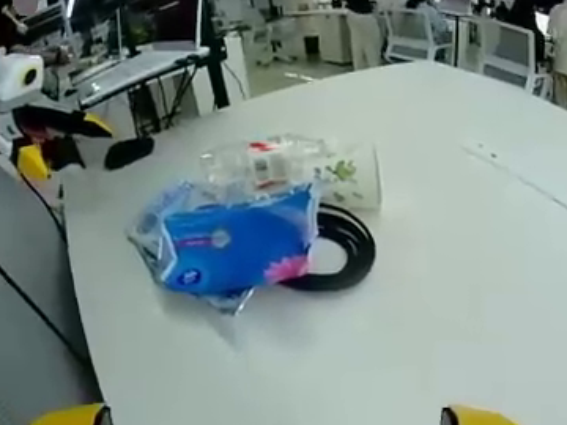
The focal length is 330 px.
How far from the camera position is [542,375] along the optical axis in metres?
0.182

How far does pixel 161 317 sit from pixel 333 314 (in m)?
0.153

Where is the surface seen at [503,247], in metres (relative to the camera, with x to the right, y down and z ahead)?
(0.235, 0.029, 0.298)

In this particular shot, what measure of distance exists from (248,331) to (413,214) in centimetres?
22.2

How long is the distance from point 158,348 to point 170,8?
734mm

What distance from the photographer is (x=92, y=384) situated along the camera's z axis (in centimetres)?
24.1

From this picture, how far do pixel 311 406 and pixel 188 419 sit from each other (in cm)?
9.0

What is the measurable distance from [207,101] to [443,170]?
188.6cm

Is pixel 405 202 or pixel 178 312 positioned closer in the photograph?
pixel 178 312

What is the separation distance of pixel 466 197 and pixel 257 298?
0.285 metres

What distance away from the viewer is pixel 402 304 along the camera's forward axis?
0.261 metres

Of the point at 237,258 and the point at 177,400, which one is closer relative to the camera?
the point at 177,400

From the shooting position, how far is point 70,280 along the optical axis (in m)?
0.353

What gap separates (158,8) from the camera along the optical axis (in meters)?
0.720

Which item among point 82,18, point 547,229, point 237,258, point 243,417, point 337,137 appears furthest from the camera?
point 82,18

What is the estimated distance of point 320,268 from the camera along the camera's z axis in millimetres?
305

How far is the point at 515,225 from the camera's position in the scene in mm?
323

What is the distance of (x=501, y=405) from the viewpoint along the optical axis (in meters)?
0.173

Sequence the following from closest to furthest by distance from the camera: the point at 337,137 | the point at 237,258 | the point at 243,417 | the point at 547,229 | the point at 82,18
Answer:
the point at 243,417 < the point at 237,258 < the point at 547,229 < the point at 337,137 < the point at 82,18

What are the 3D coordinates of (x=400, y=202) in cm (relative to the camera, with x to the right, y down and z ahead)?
(13.8, -1.5, 37.5)

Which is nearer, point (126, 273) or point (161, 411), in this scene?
point (161, 411)

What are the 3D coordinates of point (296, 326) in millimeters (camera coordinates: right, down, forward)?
(11, 92, 256)

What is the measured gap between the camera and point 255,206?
0.886ft
